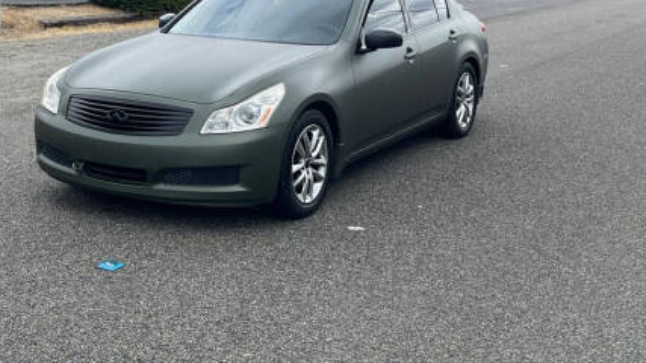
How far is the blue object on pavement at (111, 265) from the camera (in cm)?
476.6
